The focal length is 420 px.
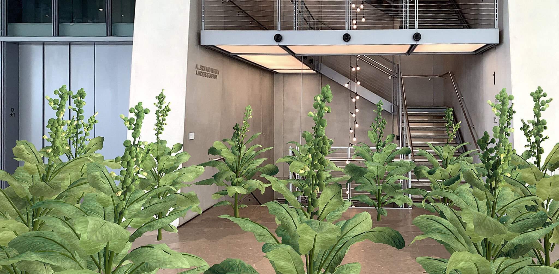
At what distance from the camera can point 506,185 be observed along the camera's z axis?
3.09 metres

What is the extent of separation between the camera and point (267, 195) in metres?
11.2

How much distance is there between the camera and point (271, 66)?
34.2ft

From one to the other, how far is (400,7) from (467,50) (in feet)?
15.2

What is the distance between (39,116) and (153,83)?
285cm

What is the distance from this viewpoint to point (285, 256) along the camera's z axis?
2.13 meters

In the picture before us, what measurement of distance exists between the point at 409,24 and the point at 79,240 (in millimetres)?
10647

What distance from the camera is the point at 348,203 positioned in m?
2.49

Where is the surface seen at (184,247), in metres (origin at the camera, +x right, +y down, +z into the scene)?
(-1.07, 1.24, 4.74)

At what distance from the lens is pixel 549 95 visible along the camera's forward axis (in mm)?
6152

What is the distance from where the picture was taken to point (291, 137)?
39.2 ft

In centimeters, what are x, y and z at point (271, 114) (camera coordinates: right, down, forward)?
(-22, -62, 1169)

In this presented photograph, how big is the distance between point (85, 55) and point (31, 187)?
5650 mm

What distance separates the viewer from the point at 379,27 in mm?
12086

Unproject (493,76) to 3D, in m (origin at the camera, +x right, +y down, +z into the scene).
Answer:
(3.61, -1.02, 7.17)

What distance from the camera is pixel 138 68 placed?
19.9 ft

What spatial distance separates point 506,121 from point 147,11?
17.0 feet

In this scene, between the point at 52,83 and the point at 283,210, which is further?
the point at 52,83

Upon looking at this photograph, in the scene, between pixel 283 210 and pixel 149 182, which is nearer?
pixel 283 210

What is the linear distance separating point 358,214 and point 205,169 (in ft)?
17.0

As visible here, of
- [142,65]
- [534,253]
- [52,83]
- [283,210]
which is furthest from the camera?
[52,83]

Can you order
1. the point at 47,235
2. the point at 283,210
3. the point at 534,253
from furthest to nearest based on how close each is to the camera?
the point at 534,253
the point at 283,210
the point at 47,235

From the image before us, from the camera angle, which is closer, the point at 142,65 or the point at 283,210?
the point at 283,210
